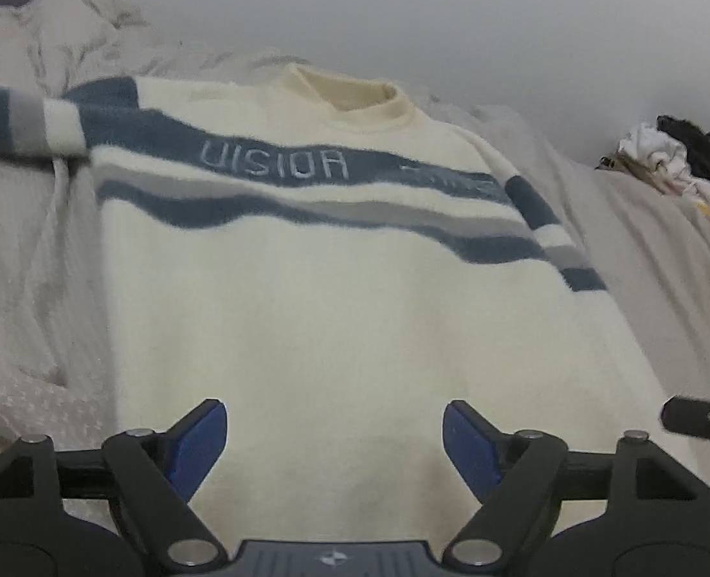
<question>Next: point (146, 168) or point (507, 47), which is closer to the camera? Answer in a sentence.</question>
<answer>Point (146, 168) is closest.</answer>
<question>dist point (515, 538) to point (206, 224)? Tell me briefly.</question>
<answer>Approximately 0.272 meters.</answer>
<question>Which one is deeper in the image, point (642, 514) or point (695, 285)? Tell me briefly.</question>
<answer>Farther: point (695, 285)</answer>
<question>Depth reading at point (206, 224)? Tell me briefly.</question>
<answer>Close to 0.295 meters.</answer>
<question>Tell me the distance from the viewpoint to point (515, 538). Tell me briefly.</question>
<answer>0.064 meters.</answer>
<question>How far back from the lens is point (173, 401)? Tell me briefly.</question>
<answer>About 0.191 meters from the camera.</answer>
